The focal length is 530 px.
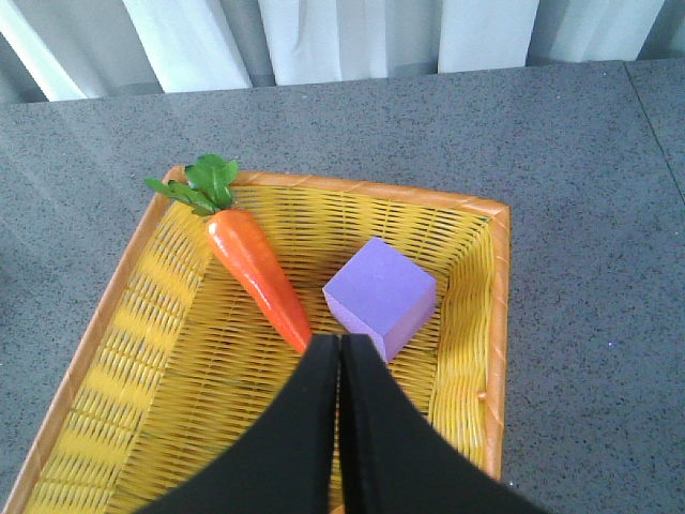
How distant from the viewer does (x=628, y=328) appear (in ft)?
1.394

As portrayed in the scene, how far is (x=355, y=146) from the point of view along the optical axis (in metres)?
0.547

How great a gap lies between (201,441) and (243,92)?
37.8cm

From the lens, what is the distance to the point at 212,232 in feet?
1.377

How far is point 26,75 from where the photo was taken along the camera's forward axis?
615 mm

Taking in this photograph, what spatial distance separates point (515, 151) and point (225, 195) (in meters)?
0.287

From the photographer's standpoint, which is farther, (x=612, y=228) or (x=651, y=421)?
(x=612, y=228)

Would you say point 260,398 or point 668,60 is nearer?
point 260,398

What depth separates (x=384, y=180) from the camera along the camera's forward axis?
52.1 cm

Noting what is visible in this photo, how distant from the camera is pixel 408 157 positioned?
0.532 metres

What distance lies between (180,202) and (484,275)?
0.254 m

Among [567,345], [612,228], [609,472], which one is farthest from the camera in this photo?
[612,228]

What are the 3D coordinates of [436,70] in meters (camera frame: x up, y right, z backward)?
(0.197, 0.110, -0.599)

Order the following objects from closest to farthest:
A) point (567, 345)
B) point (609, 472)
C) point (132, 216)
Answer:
point (609, 472)
point (567, 345)
point (132, 216)

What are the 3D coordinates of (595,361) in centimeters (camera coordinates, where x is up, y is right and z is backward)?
(-9.1, 20.0, -41.4)

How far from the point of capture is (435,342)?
422 mm

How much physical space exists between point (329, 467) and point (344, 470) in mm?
32

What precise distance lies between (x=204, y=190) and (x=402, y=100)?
0.824ft

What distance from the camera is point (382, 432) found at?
2.94 inches

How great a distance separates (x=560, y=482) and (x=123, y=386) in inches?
12.67

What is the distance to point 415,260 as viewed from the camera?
457 mm

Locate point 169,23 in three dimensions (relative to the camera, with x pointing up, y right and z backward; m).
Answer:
(0.219, -0.167, -0.525)

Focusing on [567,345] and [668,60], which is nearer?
[567,345]
